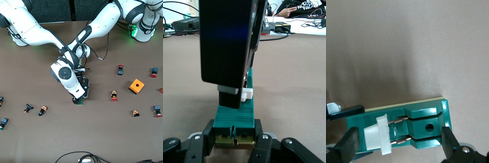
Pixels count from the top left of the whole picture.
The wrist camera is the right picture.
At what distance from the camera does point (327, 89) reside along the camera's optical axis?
0.629 feet

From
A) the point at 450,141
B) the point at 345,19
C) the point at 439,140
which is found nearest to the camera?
the point at 450,141

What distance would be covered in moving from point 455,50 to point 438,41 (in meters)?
0.025

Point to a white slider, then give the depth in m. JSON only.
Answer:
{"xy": [378, 134], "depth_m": 0.148}

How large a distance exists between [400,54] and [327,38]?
100 mm

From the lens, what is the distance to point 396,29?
193 mm

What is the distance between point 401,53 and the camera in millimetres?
193

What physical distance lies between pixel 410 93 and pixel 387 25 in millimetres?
95

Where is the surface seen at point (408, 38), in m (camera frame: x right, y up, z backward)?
(0.001, 0.058, -0.193)

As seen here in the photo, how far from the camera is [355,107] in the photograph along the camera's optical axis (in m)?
0.172

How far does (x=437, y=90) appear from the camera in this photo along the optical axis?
0.638 ft

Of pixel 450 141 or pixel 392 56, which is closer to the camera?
pixel 450 141

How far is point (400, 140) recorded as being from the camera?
15.9 centimetres

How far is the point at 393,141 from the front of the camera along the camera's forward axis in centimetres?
15.8

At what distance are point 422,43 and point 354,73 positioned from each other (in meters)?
0.099

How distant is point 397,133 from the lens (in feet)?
0.533

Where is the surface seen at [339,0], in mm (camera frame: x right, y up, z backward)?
(-90, 108, -191)

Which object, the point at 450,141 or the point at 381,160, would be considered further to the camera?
the point at 381,160
